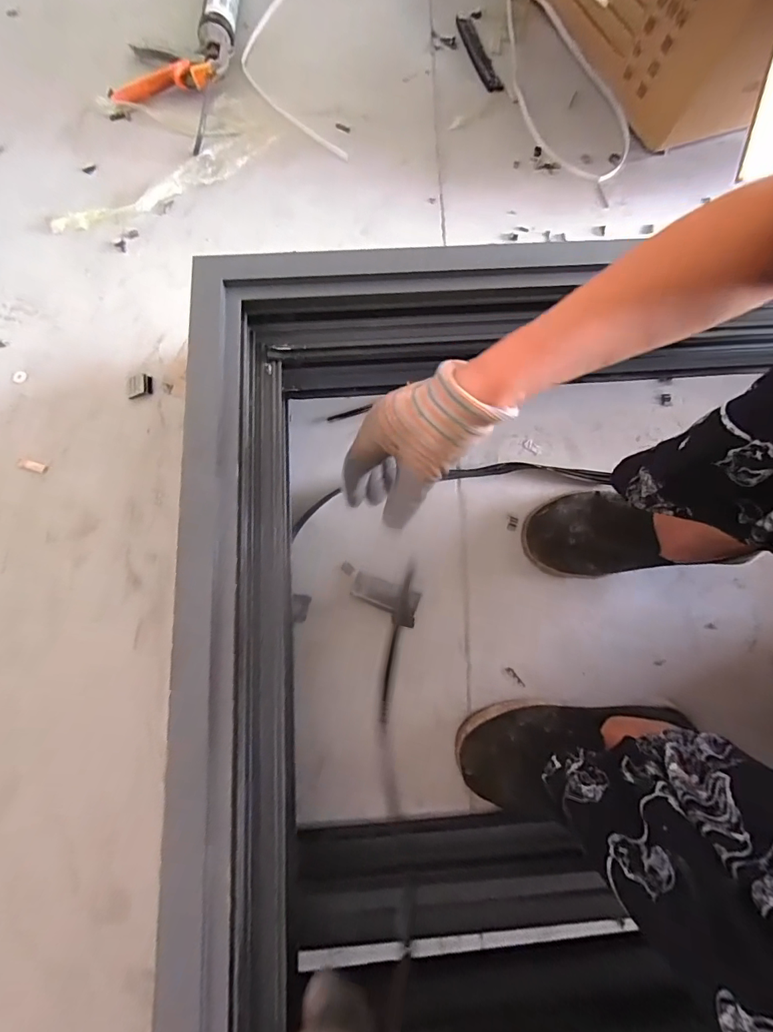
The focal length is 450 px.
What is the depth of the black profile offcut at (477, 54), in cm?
76.4
